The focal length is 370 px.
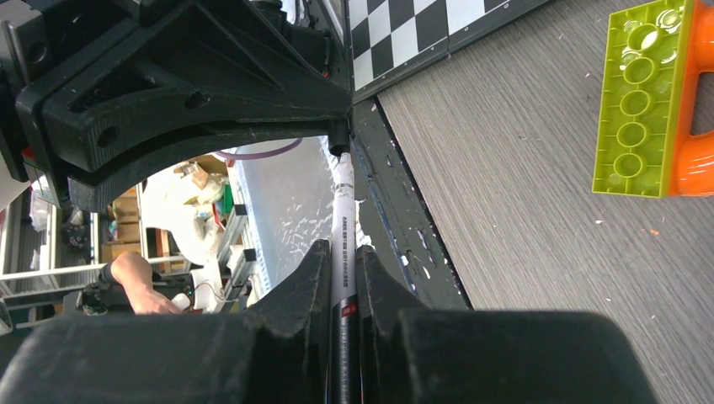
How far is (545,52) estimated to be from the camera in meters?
0.255

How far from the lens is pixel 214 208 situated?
322.8 cm

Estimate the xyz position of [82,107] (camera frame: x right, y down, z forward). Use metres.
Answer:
(-0.077, -0.028, 0.103)

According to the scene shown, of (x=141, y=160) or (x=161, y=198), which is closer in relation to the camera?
(x=141, y=160)

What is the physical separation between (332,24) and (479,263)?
36.1cm

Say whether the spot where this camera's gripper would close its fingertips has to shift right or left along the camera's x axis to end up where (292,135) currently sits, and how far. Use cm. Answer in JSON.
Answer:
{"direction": "left", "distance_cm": 2.6}

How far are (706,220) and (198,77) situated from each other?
257 millimetres

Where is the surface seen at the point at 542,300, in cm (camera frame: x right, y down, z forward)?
(14.0, 6.9, 26.6)

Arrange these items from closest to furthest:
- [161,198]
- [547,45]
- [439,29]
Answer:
[547,45], [439,29], [161,198]

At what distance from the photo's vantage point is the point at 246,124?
0.161 meters

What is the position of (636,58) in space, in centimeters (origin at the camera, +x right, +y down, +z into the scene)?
(14.4, -7.5, 18.3)

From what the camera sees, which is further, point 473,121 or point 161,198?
point 161,198

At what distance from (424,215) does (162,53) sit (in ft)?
0.921

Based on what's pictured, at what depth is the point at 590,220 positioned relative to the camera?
0.236 metres

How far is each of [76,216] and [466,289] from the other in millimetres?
4163

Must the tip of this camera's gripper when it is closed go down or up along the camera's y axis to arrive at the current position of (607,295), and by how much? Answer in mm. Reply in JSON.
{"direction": "down", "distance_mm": 39}

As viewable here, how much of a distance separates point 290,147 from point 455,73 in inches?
13.29

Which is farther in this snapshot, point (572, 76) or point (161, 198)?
point (161, 198)

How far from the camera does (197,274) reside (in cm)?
101.8

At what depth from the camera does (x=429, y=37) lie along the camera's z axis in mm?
319

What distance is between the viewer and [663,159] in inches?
6.95

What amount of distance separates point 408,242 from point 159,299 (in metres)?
0.782

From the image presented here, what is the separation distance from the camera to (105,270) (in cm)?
91.1

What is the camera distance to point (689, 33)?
17.2 centimetres

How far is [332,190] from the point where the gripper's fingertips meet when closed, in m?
0.365

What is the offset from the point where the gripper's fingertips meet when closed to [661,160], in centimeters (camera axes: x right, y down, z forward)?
(15.9, -4.1, 3.2)

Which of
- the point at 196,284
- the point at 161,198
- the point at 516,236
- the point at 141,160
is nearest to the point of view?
the point at 141,160
